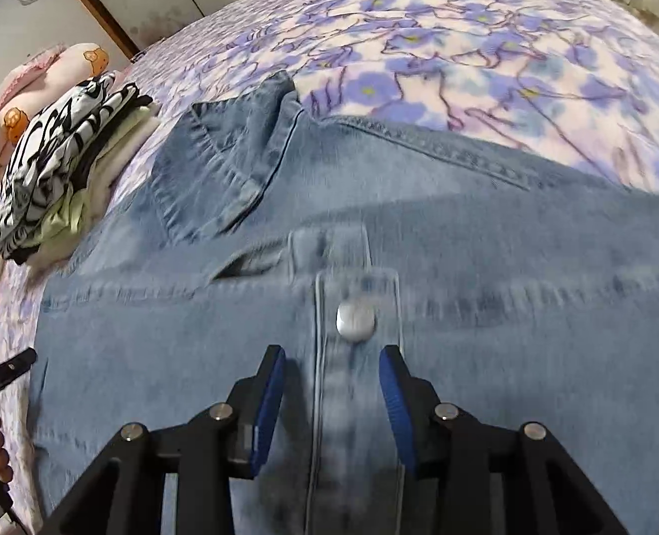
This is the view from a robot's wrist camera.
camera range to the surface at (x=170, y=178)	24.4 centimetres
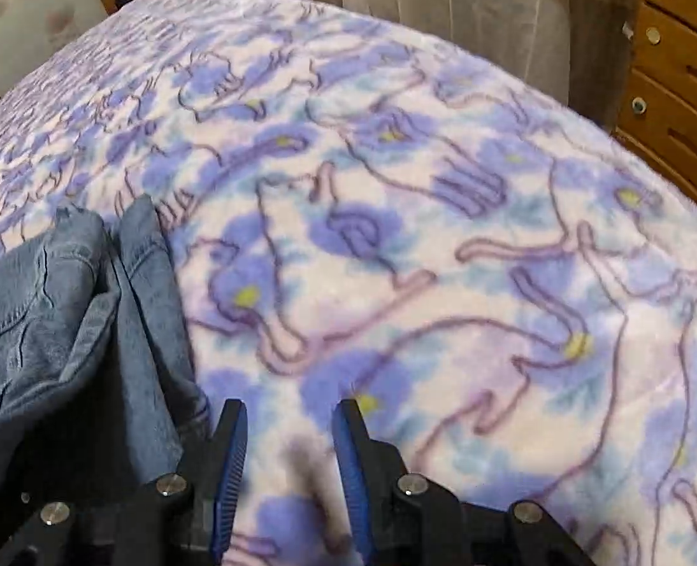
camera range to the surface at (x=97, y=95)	41.8 centimetres
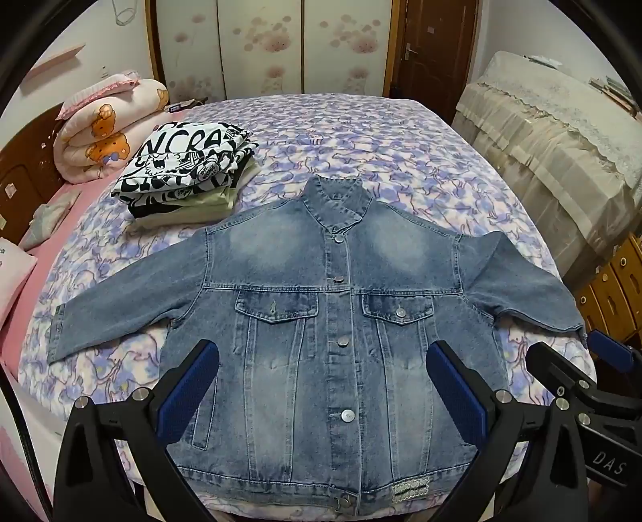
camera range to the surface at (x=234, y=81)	159.2 centimetres
